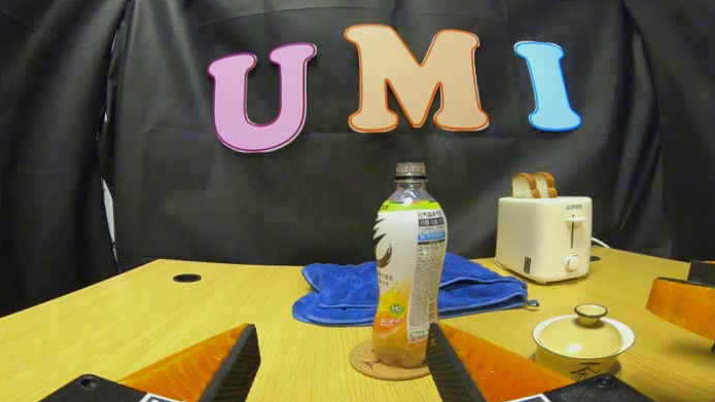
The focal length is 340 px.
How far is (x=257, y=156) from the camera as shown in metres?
0.726

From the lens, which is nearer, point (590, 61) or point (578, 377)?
point (578, 377)

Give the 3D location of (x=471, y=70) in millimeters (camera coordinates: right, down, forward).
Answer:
(292, -372, 737)

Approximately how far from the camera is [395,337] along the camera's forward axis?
0.865 feet

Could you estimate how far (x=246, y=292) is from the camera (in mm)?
508

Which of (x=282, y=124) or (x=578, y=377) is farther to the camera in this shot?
(x=282, y=124)

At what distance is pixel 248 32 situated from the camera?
27.85 inches

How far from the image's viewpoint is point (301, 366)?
11.12 inches

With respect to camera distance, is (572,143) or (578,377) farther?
(572,143)

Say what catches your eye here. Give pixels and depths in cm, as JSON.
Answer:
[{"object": "bottle", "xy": [409, 264], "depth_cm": 25.2}, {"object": "lidded teacup", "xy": [581, 336], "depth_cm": 20.9}]

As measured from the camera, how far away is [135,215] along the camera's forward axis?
0.682 meters

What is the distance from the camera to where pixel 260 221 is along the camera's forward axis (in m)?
0.734

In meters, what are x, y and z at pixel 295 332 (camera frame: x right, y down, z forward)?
(-0.073, 0.182, 0.365)

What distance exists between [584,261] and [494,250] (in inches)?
11.07

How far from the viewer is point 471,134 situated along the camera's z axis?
741 millimetres

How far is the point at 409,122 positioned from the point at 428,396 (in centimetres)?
63.6

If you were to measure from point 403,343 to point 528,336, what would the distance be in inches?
6.42

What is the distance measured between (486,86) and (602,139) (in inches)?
15.02
